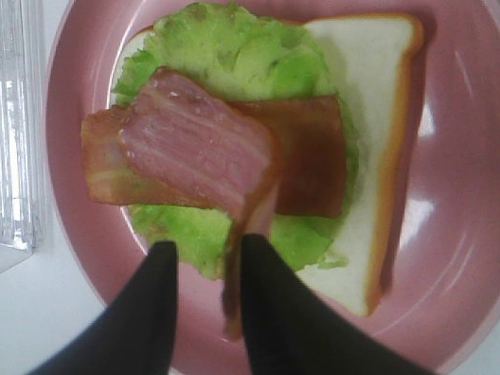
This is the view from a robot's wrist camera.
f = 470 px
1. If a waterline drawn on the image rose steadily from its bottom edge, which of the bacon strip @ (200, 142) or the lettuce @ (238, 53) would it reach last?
The lettuce.
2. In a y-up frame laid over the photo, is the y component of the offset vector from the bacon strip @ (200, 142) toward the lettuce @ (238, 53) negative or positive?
Positive.
